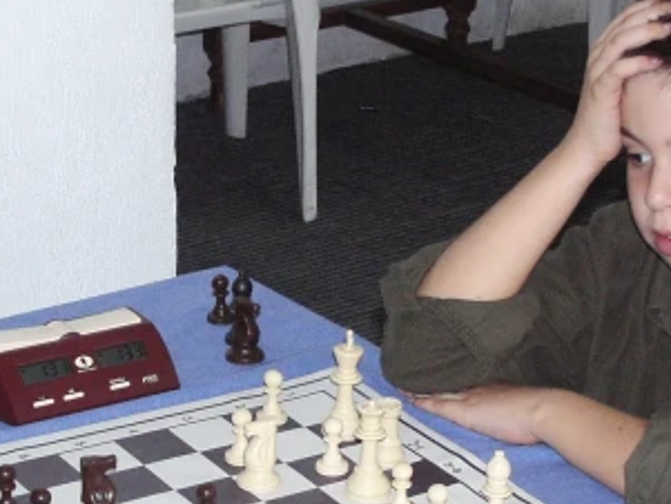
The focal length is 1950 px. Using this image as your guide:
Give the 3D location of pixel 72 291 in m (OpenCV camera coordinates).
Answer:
(-0.32, 0.05, 2.35)

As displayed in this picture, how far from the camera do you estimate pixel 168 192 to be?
2.39 meters

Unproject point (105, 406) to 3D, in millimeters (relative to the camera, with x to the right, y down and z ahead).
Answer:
(-212, 143, 1791)

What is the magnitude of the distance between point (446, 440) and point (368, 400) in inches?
3.9

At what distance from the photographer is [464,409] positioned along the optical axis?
1755mm

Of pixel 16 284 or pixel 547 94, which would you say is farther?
pixel 547 94

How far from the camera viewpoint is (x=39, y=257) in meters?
2.30

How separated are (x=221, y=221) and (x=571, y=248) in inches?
100

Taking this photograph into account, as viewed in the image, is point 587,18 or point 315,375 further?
point 587,18

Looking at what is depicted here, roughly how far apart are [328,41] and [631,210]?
12.3 feet

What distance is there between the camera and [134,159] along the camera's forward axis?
7.65 ft

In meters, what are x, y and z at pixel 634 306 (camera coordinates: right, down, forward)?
(0.30, 0.05, 1.94)

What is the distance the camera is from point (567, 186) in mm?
1806

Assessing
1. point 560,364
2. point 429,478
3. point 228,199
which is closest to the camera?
point 429,478

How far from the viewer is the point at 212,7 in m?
4.33

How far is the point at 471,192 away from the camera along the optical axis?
4.67 meters

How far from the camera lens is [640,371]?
6.33 ft

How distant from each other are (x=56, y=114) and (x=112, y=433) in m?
0.63

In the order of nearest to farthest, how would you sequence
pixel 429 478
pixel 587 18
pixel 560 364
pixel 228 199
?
pixel 429 478 < pixel 560 364 < pixel 228 199 < pixel 587 18

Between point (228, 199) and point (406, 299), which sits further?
point (228, 199)

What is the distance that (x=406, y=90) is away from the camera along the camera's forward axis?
5461mm

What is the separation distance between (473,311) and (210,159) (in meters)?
3.13

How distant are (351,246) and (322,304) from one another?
388mm
